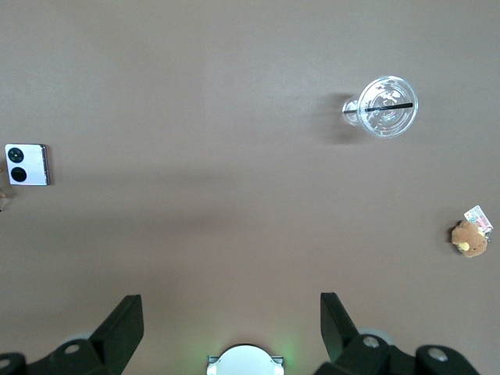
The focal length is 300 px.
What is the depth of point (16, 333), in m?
0.718
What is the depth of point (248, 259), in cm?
68.4
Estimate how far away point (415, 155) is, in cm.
63.9
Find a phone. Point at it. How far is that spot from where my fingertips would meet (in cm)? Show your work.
Where the fingertips would meet: at (231, 298), depth ≈ 16.4 cm
Phone: at (27, 164), depth ≈ 61.8 cm
Ahead = object depth - fingertip depth = 61.8 - 16.4 = 45.4 cm
Right of the fingertips ≈ -45.2 cm
Down from the fingertips ≈ -11.0 cm
Straight-line distance = sqrt(ahead^2 + right^2 + down^2) = sqrt(45.4^2 + (-45.2)^2 + (-11.0)^2) = 65.0 cm
